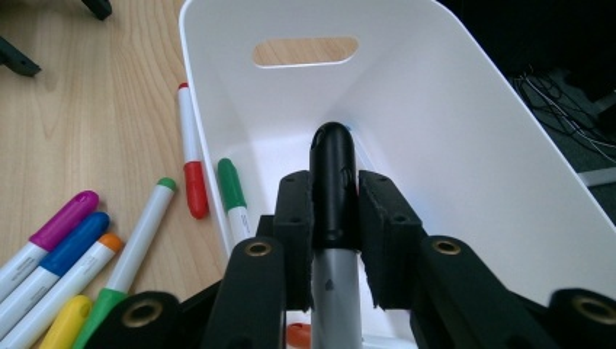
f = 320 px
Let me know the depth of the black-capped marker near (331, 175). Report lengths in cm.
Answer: 10.5 cm from the camera.
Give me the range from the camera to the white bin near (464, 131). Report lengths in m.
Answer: Looks like 0.222 m.
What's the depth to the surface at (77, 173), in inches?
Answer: Somewhere near 9.7 in.
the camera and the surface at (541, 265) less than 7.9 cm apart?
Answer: No
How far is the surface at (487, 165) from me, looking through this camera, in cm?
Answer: About 21.2 cm.
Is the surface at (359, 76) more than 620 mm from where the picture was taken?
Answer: No
